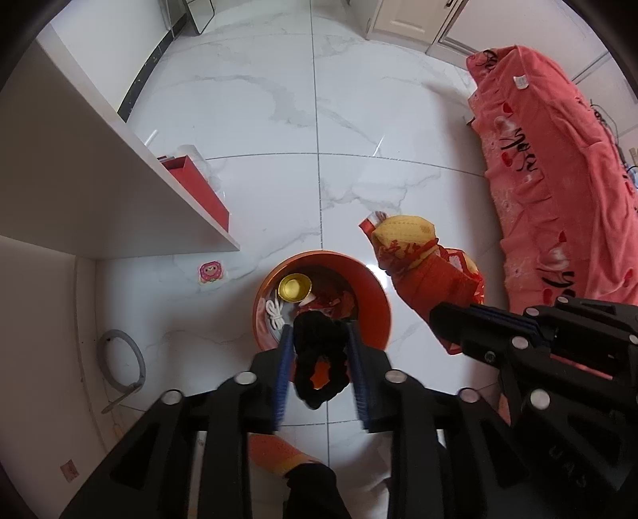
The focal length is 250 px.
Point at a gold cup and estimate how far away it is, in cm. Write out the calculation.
Pixel: (293, 288)
Opposite edges: (291, 303), (297, 273)
Size in pixels = √((297 - 291)² + (303 - 273)²) = 31 px
Physical size ≈ 7.3 cm
Depth = focal length × physical size / size in pixels = 250 × 7.3 / 31 = 58.9 cm
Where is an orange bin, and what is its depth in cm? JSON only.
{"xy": [383, 308], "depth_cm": 39.9}
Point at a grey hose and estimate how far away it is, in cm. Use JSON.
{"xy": [132, 359], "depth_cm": 55.6}
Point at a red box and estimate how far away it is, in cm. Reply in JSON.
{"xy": [199, 192], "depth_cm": 39.7}
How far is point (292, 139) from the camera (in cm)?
66.9
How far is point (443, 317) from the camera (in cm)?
10.0
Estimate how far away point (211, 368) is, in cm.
58.6
